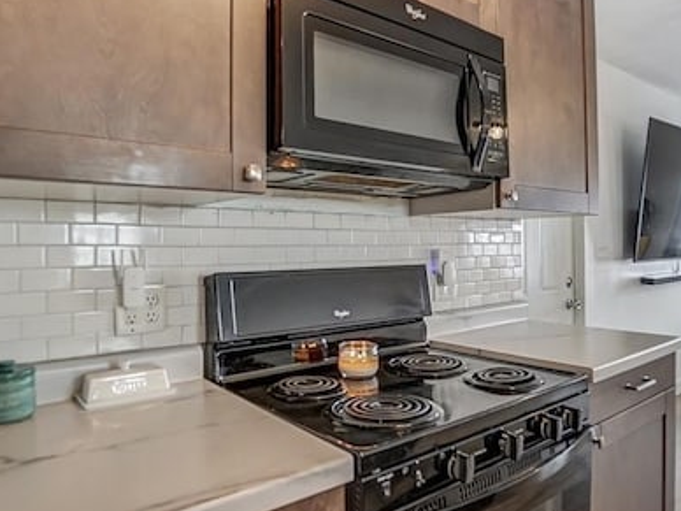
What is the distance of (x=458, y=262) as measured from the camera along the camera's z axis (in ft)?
6.90

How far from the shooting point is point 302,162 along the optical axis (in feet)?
4.04

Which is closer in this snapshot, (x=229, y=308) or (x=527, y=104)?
(x=229, y=308)

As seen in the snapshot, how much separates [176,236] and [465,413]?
0.84 metres

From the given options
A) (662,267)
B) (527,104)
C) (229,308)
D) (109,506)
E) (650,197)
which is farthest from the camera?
(662,267)

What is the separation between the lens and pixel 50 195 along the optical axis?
3.88 feet

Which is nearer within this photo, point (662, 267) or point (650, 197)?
point (650, 197)

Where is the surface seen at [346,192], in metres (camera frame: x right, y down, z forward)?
(0.02, -0.21, 1.72)

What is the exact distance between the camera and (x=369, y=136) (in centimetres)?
125

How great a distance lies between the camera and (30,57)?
2.95ft

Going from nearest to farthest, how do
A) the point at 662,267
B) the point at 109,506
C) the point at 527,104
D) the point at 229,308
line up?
the point at 109,506, the point at 229,308, the point at 527,104, the point at 662,267

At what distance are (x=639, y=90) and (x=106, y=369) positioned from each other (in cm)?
410

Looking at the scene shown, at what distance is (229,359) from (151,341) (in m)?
0.20

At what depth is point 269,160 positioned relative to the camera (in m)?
1.19

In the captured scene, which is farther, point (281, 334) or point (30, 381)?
point (281, 334)

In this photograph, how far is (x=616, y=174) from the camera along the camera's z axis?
3.65 meters

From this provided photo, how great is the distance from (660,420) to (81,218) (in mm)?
1911

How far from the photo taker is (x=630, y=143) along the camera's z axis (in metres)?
3.78

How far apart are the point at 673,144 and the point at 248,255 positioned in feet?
11.3

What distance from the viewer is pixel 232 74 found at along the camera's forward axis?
3.59 feet

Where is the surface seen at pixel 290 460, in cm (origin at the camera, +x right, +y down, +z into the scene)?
(-8, 34, 90)

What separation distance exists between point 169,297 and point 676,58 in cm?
357

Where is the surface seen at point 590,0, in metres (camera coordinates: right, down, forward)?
(0.95, -0.97, 1.95)
